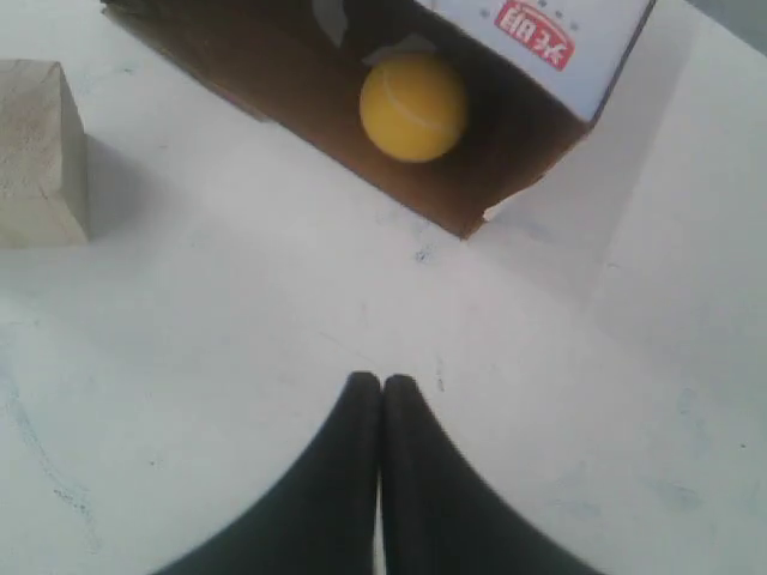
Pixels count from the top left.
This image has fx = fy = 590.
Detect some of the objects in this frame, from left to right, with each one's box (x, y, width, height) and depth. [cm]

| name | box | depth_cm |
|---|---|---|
| wooden block | [0, 60, 89, 188] | 22.3 |
| cardboard box | [104, 0, 549, 237] | 21.6 |
| yellow ball | [361, 54, 108, 109] | 29.7 |

